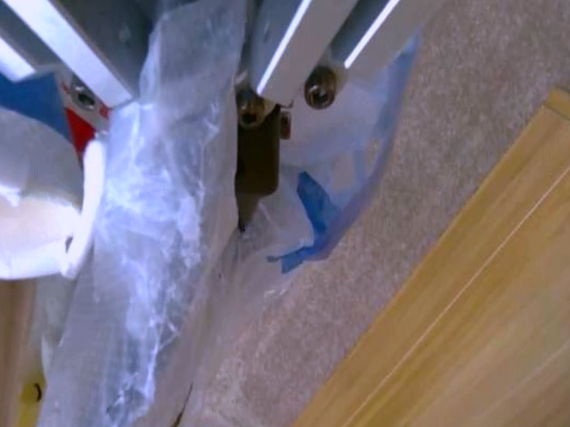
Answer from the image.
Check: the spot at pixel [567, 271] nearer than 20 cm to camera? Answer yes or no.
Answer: no
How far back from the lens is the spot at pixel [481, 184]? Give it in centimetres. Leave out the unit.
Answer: 48.0
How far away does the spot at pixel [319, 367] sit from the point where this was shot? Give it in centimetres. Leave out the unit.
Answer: 62.9
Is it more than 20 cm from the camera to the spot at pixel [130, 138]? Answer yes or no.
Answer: no
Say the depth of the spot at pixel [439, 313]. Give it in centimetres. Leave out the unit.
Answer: 45.1
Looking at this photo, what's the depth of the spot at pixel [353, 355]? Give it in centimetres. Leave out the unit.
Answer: 58.6
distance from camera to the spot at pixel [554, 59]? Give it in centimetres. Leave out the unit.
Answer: 42.2
